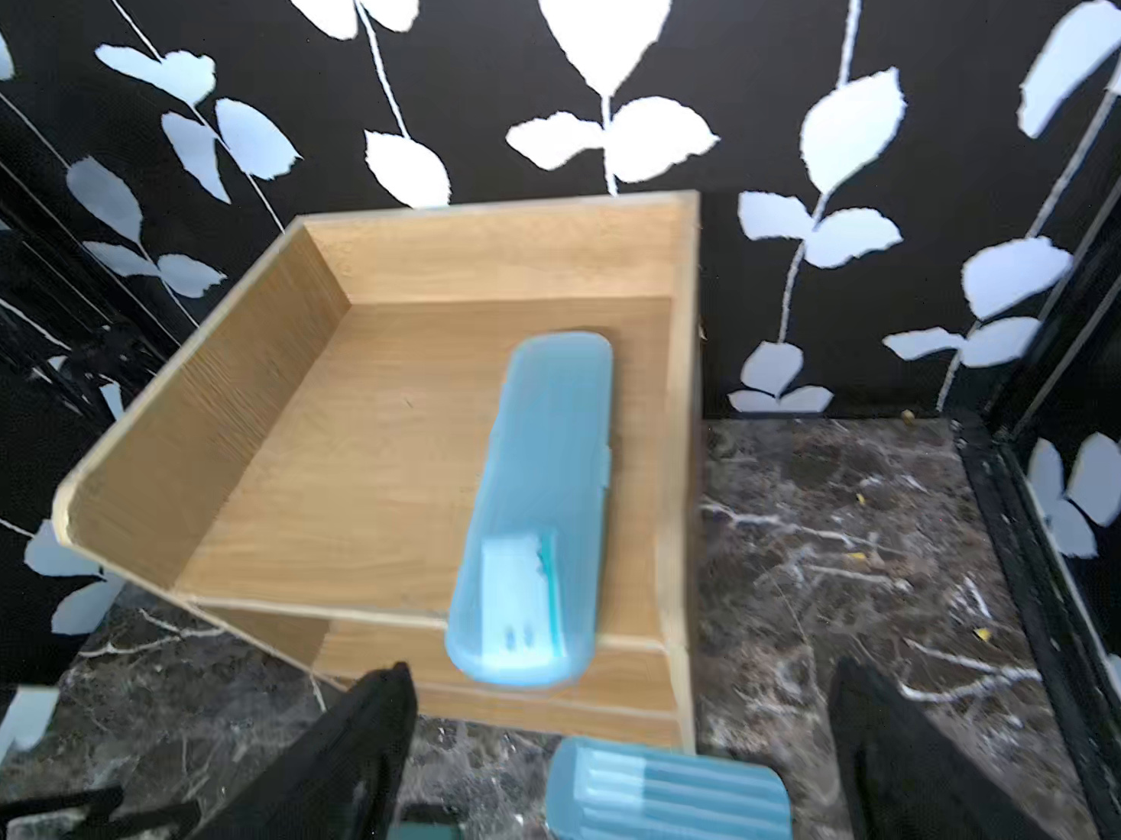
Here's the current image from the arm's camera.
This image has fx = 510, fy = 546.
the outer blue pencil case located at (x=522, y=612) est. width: 7.4 centimetres
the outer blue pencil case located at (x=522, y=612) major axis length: 20.7 centimetres
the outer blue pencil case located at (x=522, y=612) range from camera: 24.9 centimetres
